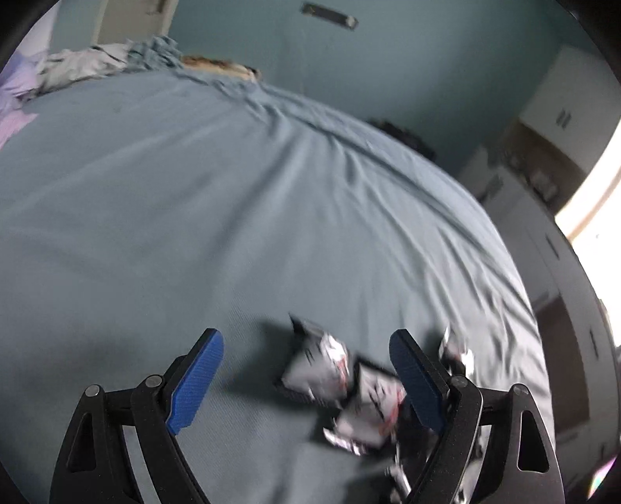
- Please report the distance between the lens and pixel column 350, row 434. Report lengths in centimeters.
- 12.8 centimeters.
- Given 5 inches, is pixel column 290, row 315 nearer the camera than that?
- No.
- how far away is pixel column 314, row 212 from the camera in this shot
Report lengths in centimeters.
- 28.8 centimeters.
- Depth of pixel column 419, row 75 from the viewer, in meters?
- 1.133 meters.
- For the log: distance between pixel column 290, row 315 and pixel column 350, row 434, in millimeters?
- 106 millimeters.
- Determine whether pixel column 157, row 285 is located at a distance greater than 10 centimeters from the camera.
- Yes.
